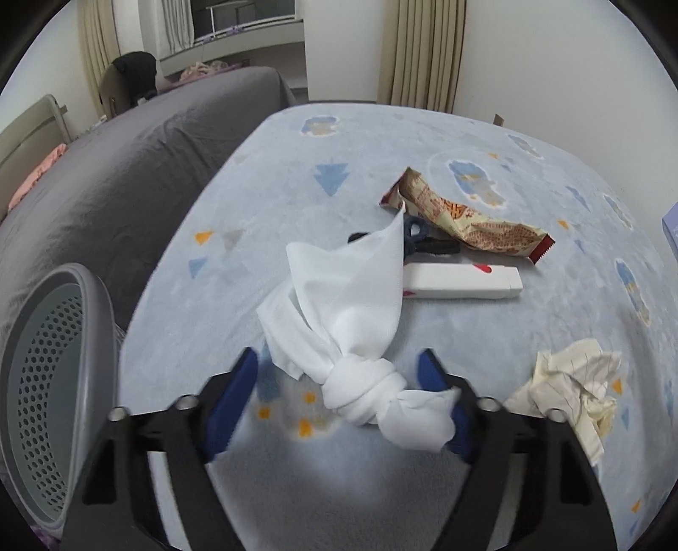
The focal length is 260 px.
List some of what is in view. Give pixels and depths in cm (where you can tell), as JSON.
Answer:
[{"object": "snack wrapper", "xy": [466, 221], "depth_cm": 15.4}, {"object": "knotted white cloth", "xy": [360, 390], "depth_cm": 9.3}, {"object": "grey bed", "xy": [106, 170]}, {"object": "pale blue patterned rug", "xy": [297, 178], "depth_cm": 22.0}, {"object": "grey perforated basket", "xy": [43, 382]}, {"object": "white tube", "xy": [462, 280], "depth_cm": 13.5}]

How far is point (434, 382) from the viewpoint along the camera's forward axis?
0.313 feet

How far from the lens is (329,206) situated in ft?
0.639

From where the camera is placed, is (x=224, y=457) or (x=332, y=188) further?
(x=332, y=188)

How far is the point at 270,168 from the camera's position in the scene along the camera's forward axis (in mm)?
235

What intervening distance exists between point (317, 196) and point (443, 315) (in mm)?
133

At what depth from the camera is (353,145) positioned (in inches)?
10.34

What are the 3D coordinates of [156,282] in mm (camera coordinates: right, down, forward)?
(-131, -1, 153)

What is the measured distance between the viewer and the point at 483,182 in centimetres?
22.5

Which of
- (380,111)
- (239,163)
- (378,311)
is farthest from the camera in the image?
(380,111)

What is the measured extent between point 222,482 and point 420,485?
0.299 ft

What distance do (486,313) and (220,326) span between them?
0.511 ft

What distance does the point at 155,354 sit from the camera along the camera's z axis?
0.402 feet

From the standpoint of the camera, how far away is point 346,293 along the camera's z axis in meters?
0.118

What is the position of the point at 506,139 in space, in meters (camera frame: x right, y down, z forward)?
(0.278, -0.240, 0.318)

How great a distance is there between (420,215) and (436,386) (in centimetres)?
11.3

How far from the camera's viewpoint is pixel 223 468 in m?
0.090

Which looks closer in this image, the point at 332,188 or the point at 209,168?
the point at 332,188
